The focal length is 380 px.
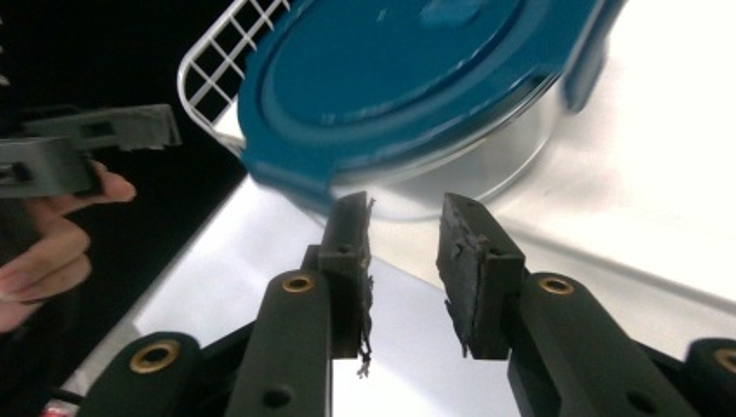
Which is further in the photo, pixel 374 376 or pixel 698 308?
pixel 374 376

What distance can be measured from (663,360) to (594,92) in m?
0.41

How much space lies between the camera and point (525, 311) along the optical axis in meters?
0.07

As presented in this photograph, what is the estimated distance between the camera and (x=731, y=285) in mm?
258

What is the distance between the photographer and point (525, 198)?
1.183 ft

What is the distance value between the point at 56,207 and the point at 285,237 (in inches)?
11.05

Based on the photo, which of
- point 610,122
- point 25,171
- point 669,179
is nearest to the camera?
point 25,171

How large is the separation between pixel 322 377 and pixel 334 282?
0.092 ft

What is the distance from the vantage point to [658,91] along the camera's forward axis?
365 millimetres

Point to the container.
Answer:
[408, 79]

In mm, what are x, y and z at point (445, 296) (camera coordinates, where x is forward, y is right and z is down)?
(362, 75, 84)

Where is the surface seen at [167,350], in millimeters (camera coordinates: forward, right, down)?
(60, -32, 23)

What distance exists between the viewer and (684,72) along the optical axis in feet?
1.19

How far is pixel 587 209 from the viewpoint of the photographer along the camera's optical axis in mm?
329

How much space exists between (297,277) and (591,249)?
1.014 feet

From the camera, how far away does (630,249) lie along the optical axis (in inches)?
11.70

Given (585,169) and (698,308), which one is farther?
(585,169)

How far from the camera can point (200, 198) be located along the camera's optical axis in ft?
2.10
